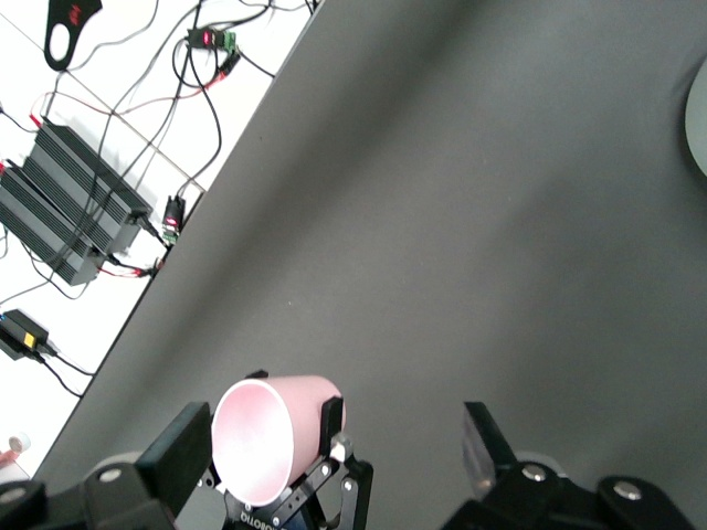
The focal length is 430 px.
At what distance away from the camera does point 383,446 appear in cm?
77.2

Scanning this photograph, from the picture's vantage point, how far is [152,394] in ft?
2.98

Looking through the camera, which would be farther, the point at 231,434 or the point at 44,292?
the point at 44,292

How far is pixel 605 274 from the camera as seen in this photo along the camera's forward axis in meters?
0.61

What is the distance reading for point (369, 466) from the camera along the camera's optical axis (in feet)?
1.02

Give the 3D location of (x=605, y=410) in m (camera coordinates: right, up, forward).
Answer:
(0.382, -0.220, 0.650)

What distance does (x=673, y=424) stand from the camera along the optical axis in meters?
0.63

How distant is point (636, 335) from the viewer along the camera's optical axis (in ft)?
2.02

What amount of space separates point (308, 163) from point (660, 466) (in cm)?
72.1

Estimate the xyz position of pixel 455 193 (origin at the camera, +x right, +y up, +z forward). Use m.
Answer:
(0.150, 0.111, 0.649)

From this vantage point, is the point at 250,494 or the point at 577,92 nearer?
the point at 250,494

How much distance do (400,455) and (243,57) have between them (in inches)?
29.05

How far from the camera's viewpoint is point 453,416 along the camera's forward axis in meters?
0.72

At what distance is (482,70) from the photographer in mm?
603

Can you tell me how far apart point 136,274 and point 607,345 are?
33.41 inches

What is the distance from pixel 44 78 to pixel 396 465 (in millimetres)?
994

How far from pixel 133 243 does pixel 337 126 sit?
1.560 ft

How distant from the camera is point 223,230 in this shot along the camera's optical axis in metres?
0.78

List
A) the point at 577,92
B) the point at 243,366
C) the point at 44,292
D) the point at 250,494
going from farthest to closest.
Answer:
the point at 44,292 > the point at 243,366 > the point at 577,92 > the point at 250,494

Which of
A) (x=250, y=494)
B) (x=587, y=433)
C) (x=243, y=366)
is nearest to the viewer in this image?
(x=250, y=494)

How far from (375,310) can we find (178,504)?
1.982 ft

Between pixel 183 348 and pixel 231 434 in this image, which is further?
pixel 183 348

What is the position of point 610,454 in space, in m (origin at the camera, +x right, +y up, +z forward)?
(0.396, -0.293, 0.661)
